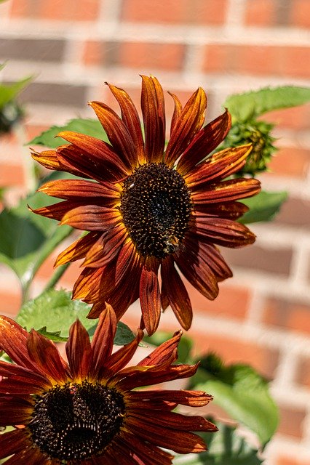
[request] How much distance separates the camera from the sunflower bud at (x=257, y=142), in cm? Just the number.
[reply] 59.8
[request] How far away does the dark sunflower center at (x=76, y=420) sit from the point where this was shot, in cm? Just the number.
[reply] 54.1
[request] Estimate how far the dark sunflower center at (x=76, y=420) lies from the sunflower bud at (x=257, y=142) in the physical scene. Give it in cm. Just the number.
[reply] 19.4
